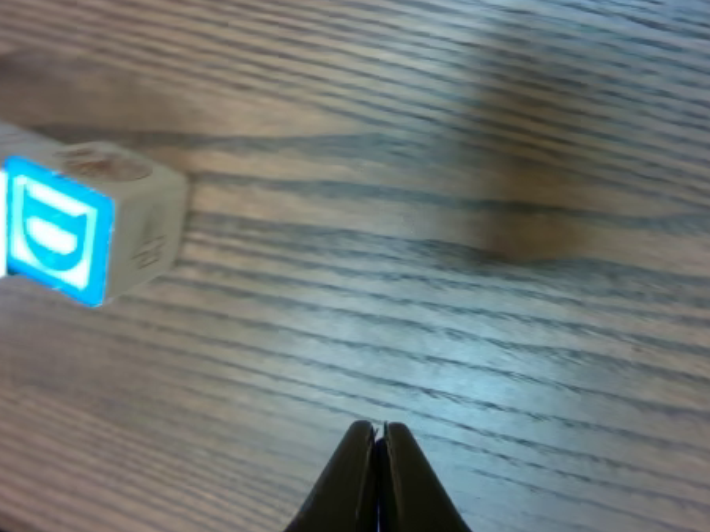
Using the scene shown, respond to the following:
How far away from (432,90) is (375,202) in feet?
0.098

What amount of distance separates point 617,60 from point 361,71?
55mm

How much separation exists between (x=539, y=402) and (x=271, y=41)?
11.3cm

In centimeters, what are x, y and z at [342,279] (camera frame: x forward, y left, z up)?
(13.8, 0.3, -0.4)

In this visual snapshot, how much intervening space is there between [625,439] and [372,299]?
75mm

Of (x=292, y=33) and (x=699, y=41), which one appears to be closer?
(x=699, y=41)

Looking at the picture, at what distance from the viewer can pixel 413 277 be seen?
13.2cm

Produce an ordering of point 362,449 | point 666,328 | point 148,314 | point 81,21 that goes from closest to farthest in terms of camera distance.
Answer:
point 362,449, point 666,328, point 81,21, point 148,314

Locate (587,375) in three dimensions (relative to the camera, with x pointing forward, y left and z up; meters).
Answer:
(0.126, -0.059, -0.028)

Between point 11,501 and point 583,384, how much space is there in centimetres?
23.4

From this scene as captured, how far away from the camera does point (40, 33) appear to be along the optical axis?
0.142 metres

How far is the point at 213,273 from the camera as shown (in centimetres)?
15.0

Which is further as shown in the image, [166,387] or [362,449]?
[166,387]

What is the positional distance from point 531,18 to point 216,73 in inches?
3.00

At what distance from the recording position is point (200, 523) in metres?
0.189

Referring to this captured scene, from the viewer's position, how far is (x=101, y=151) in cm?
13.8

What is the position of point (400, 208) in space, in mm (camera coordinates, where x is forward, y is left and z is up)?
(127, -11, 14)

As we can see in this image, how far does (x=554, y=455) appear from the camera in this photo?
0.136 metres

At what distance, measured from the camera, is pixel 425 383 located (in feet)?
0.462

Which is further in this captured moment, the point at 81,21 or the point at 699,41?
the point at 81,21

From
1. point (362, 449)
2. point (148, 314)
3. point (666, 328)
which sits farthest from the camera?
point (148, 314)

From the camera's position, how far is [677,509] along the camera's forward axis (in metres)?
0.130

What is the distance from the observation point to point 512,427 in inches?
5.40
